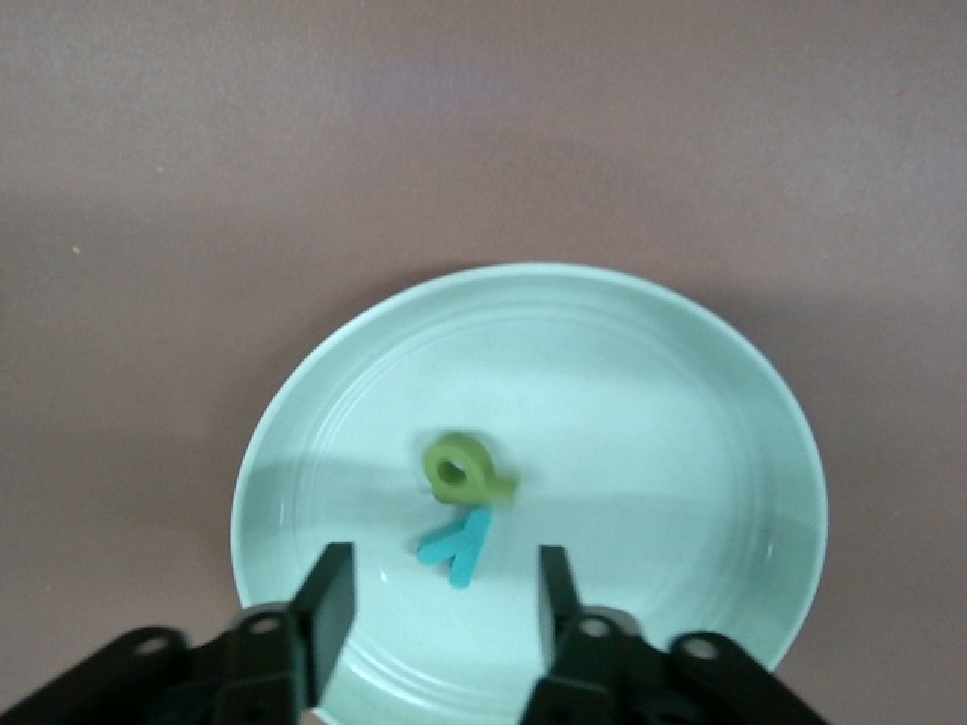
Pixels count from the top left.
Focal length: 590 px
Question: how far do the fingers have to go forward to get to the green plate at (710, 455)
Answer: about 0.043 m

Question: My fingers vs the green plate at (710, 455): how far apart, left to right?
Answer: 0.090 m right

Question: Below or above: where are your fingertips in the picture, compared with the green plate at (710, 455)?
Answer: below

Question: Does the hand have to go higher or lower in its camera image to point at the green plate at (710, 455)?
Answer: up

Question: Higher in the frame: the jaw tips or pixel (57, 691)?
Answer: the jaw tips

